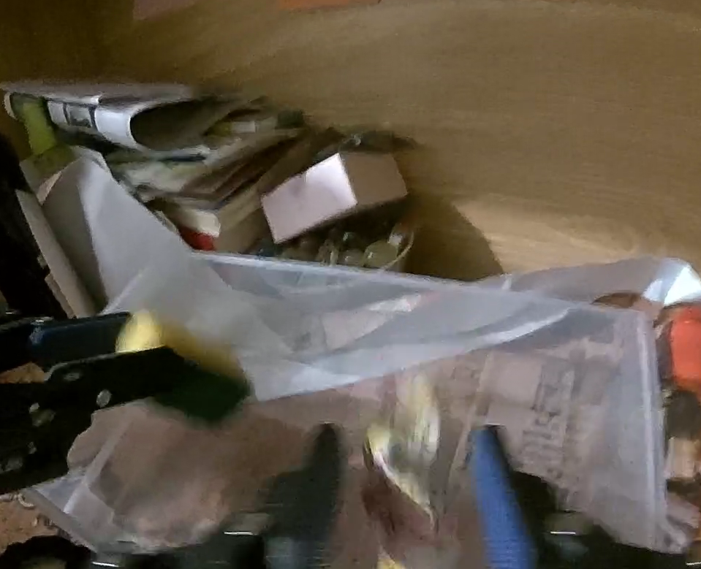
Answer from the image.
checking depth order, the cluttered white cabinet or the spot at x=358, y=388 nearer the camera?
not in this picture
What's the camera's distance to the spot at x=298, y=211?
28.7 cm
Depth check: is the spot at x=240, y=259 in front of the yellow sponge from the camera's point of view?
no
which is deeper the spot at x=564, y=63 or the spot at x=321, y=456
the spot at x=564, y=63
